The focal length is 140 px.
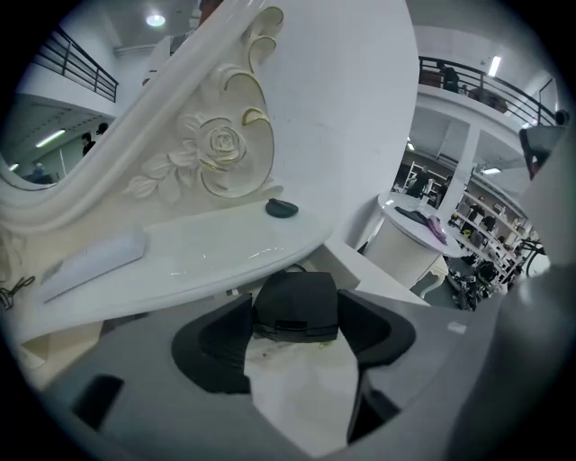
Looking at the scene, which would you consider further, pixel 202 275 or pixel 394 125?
pixel 394 125

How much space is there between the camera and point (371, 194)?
0.771 m

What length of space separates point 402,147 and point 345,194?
949 mm

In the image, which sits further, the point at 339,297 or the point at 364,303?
the point at 339,297

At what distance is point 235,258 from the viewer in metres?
0.130

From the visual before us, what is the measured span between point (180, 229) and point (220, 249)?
2.79 inches

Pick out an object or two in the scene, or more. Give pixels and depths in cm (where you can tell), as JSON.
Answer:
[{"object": "black compact case", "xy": [296, 304], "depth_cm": 9.6}, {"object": "flat white bar", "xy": [93, 260]}]

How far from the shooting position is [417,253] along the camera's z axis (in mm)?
512

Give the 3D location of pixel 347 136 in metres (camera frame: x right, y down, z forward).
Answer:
(0.174, -0.287, 0.359)

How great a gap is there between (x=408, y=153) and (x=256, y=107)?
601.2 cm

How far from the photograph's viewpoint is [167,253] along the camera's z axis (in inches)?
4.54

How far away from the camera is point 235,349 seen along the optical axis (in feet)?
0.237

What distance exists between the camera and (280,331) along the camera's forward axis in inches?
3.41

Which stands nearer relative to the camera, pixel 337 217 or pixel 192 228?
pixel 192 228

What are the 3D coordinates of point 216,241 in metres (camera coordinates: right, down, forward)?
(-0.087, 0.015, 0.145)

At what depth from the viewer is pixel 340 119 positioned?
302mm

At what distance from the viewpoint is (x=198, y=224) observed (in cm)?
16.2

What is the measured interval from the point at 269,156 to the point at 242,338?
0.230 m
